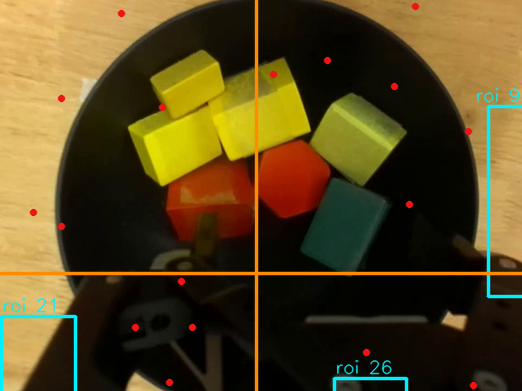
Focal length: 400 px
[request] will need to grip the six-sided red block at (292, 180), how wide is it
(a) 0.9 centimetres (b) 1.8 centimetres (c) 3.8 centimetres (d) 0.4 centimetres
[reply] c
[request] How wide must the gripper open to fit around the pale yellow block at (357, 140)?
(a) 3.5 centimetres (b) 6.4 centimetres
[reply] a
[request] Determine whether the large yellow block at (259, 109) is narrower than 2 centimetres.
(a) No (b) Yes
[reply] a
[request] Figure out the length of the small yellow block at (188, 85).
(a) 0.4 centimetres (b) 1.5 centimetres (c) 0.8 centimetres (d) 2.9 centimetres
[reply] d
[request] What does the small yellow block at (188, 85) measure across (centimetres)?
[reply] 2.1 centimetres
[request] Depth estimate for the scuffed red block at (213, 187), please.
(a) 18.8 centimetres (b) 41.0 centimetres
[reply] a
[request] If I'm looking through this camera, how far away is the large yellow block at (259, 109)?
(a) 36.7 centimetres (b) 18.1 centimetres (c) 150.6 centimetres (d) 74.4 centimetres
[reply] b
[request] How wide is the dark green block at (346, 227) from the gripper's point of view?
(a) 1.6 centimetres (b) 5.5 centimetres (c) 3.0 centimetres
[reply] c
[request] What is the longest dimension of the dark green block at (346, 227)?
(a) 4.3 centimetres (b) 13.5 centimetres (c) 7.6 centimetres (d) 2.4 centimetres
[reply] a
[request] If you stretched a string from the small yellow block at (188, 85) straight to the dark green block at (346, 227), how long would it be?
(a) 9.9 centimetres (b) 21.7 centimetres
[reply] a
